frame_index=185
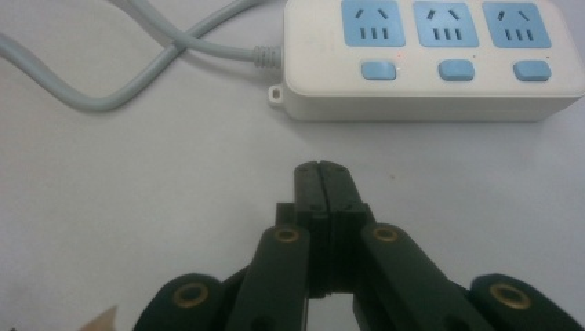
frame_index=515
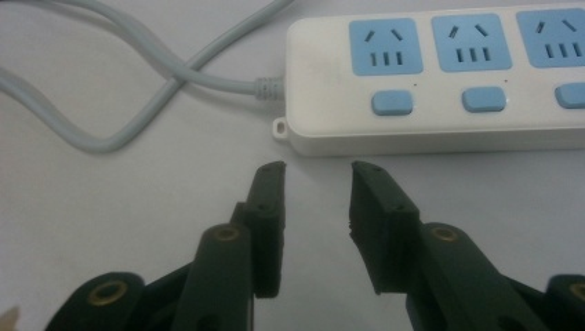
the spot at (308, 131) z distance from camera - 140 mm
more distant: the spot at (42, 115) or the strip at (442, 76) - the spot at (42, 115)
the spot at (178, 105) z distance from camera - 181 mm
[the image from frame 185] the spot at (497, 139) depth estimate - 180 mm
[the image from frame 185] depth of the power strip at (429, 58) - 162 mm
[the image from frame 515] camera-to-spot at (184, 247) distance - 155 mm
